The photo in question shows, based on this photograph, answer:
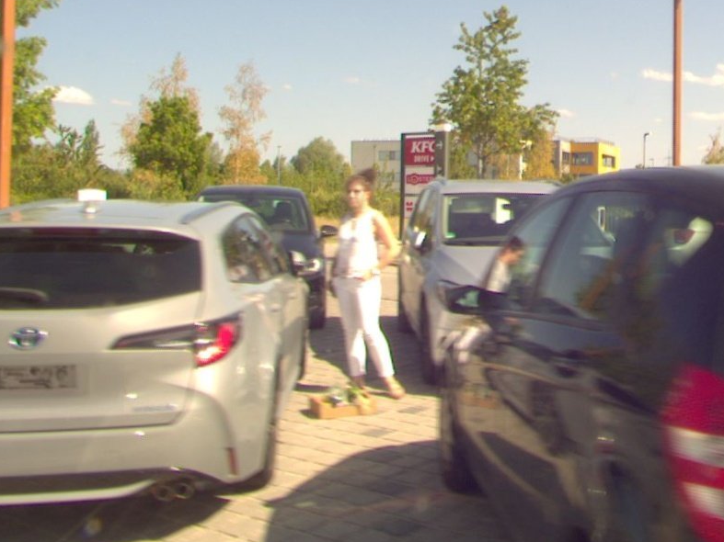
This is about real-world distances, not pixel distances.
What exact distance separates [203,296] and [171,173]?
2858cm

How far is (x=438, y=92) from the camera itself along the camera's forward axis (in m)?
22.0

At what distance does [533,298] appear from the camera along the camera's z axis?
3192 millimetres

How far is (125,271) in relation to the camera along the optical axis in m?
4.28

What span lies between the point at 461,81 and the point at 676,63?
6.48m

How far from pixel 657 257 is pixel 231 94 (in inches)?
2043

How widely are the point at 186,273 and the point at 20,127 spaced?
29.6 ft

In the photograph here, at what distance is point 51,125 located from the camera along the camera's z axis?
13.2 metres

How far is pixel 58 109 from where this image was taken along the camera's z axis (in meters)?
13.2

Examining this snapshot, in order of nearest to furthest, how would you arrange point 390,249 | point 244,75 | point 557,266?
1. point 557,266
2. point 390,249
3. point 244,75

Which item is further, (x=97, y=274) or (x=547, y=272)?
(x=97, y=274)

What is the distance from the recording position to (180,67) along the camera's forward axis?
5263 centimetres

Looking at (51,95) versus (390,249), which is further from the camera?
(51,95)

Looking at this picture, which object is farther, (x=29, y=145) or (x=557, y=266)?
(x=29, y=145)

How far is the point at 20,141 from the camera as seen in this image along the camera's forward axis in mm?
12644

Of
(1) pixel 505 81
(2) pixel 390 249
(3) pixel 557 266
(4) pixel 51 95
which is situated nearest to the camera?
(3) pixel 557 266

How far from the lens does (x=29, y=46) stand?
521 inches

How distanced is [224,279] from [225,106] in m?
50.3

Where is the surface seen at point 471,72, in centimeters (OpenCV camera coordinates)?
(264, -465, 2168)

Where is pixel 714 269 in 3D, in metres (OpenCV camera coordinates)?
(0.82, 0.00, 2.01)

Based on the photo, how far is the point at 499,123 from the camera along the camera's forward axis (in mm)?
21358

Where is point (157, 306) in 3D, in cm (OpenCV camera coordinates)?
(-84, 13, 420)

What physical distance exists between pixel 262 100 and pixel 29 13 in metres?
41.5
